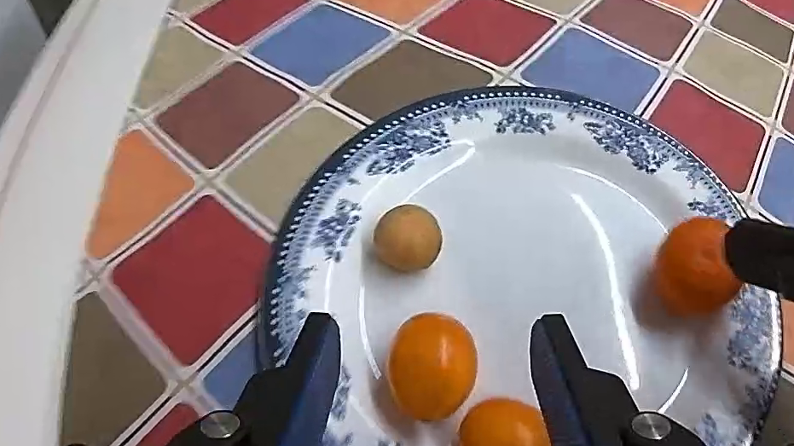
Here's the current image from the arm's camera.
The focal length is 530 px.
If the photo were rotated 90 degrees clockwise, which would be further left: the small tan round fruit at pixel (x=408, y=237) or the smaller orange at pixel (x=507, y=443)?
the smaller orange
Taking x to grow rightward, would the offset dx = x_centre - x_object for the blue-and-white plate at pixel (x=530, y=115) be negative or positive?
negative
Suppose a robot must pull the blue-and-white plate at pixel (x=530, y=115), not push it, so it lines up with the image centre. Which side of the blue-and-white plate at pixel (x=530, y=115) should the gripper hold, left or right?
left
